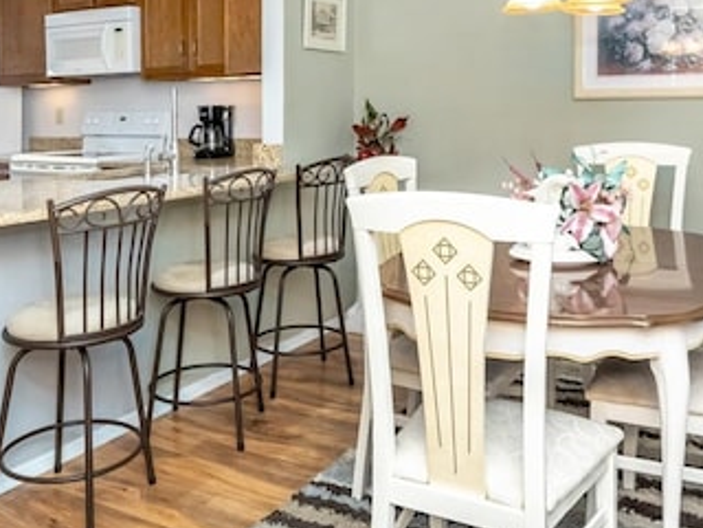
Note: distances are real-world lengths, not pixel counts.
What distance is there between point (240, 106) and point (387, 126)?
36.1 inches

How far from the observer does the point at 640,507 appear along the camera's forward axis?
9.31ft

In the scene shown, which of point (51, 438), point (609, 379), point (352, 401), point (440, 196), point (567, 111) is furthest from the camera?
point (567, 111)

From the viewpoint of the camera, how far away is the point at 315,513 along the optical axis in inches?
105

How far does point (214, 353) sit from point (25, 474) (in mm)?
1185

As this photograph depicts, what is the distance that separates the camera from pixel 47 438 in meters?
2.95

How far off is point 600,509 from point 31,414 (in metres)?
1.78

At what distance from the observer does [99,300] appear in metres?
2.56

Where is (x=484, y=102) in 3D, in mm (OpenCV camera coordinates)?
(647, -805, 4638)

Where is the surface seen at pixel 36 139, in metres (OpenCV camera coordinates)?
(-2.18, -0.86, 6.02)

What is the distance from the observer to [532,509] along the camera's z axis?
69.2 inches

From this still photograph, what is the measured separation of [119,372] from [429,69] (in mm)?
2374

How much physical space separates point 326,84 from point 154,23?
109 centimetres

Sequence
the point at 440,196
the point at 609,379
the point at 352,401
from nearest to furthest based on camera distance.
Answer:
the point at 440,196 → the point at 609,379 → the point at 352,401

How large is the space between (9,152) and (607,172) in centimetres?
443

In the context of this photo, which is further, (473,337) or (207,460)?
(207,460)

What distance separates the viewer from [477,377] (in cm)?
172

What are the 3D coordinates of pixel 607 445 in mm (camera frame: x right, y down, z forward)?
(545, 392, 2053)

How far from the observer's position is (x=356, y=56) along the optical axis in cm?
490

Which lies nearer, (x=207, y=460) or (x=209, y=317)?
(x=207, y=460)

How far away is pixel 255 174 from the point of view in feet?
11.1

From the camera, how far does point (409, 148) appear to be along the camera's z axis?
15.9 ft
